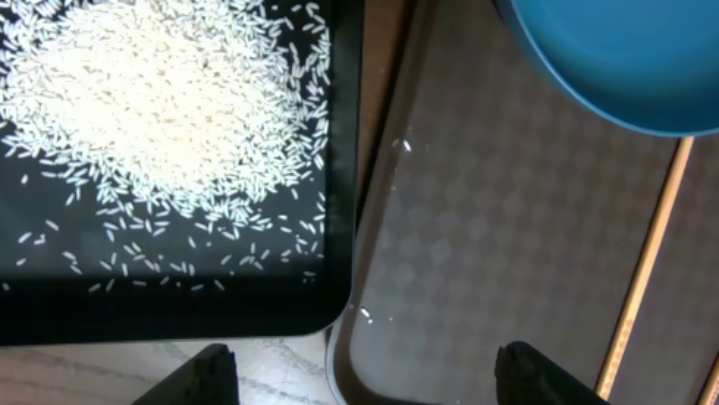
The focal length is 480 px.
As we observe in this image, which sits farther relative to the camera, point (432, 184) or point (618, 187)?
point (618, 187)

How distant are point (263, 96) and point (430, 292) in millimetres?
142

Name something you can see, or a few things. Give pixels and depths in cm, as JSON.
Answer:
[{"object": "black tray", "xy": [110, 301], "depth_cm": 23.9}]

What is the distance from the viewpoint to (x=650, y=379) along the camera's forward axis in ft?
1.02

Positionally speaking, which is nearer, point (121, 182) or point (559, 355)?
point (121, 182)

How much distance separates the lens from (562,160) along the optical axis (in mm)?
273

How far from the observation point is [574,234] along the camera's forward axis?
28.3 centimetres

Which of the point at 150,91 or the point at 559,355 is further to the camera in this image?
the point at 559,355

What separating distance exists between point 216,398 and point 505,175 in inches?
8.64

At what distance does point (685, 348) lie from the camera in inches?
12.24

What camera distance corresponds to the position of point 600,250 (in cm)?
28.8

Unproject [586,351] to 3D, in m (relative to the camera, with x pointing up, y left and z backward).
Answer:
(-0.094, -0.143, -0.298)

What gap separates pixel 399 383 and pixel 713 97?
0.23 metres

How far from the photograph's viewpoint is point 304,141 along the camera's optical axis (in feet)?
0.81

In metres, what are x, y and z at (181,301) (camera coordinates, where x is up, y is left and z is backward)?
(-0.051, 0.091, -0.244)

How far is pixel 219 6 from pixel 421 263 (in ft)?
0.55

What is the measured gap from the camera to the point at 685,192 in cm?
29.1

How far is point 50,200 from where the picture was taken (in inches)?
9.03
